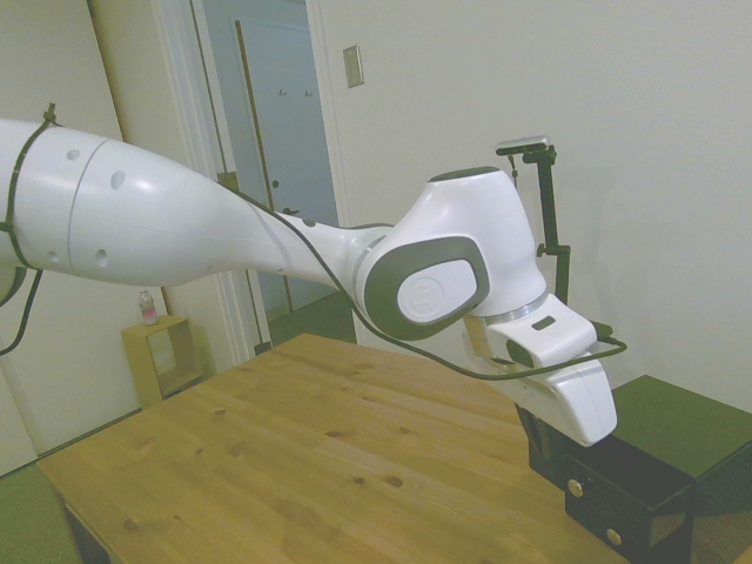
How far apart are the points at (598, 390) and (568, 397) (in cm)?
2.9
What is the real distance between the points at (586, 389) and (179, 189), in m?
0.359
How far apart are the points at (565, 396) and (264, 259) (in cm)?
30.2
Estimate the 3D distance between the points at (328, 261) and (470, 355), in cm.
20.8
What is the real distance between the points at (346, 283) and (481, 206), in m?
0.159
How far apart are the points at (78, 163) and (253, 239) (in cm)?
15.9
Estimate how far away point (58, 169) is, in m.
0.307
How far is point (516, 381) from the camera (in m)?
0.468
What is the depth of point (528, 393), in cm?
45.4
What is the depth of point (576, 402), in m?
0.381
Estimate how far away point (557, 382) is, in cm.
38.4
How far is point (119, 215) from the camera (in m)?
0.314
